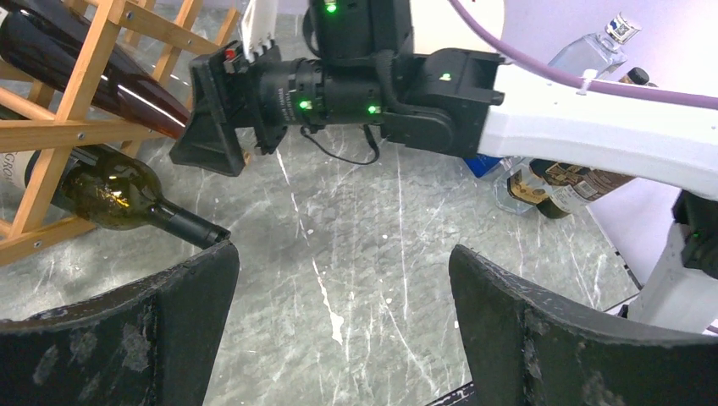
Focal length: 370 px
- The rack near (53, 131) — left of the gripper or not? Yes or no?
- yes
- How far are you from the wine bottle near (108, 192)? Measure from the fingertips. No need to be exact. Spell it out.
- twenty-nine centimetres
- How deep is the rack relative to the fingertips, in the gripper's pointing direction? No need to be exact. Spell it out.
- thirteen centimetres
